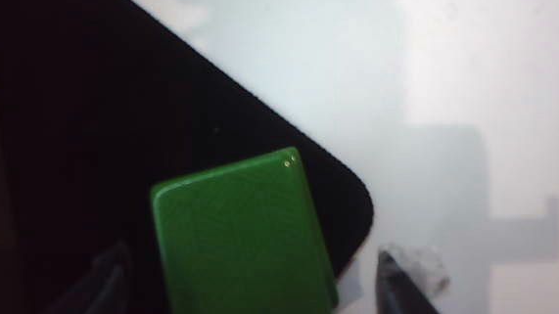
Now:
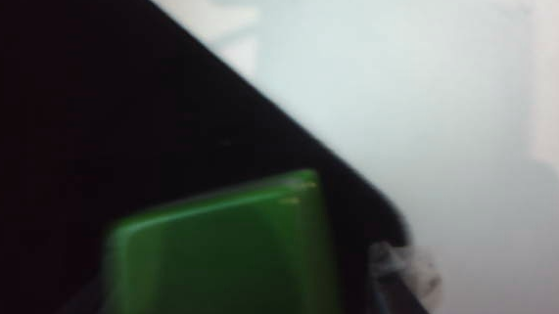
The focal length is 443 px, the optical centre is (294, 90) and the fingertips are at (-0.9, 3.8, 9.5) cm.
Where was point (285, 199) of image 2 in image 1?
[283, 162]
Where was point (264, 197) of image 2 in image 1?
[267, 160]
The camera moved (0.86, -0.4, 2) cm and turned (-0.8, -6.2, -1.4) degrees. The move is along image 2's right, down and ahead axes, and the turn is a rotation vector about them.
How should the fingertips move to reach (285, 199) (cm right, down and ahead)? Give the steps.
Match in image 1: (283, 162)
Lens distortion: small
With the camera's turn undone = (283, 162) rotated by (0.8, 6.2, 1.4) degrees = (329, 156)
Disparity in x = 329 − 285 = 44 px
Pixels from centre = 329 − 294 = 35 px
Depth = (focal length × move right − pixels from centre × move ahead) / disparity = (443 × 0.86 − 35 × 2) / 44 = (380.98 − 70) / 44 = 310.98 / 44 = 7.1 cm
Right of the camera = (x − centre x) × depth / focal length = (285 − 294) × 7.1 / 443 = -0.1 cm
Down from the camera = (y − centre y) × depth / focal length = (199 − 90) × 7.1 / 443 = 1.7 cm
From the fingertips = (right, down, depth) − fingertips = (-0.1, 1.7, 7.1) − (-0.9, 3.8, 9.5) = (0.8, -2.1, -2.4) cm
Between the fingers? no
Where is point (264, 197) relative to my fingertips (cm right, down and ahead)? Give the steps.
Match in image 1: (267, 160)
Lens distortion: small
With the camera's turn undone = (267, 160) rotated by (0.8, 6.2, 1.4) degrees = (313, 154)
Disparity in x = 313 − 264 = 49 px
Pixels from centre = 313 − 294 = 19 px
Depth = (focal length × move right − pixels from centre × move ahead) / disparity = (443 × 0.86 − 19 × 2) / 49 = (380.98 − 38) / 49 = 342.98 / 49 = 7.0 cm
Right of the camera = (x − centre x) × depth / focal length = (264 − 294) × 7.0 / 443 = -0.5 cm
Down from the camera = (y − centre y) × depth / focal length = (197 − 90) × 7.0 / 443 = 1.7 cm
From the fingertips = (right, down, depth) − fingertips = (-0.5, 1.7, 7.0) − (-0.9, 3.8, 9.5) = (0.4, -2.1, -2.5) cm
Between the fingers? no
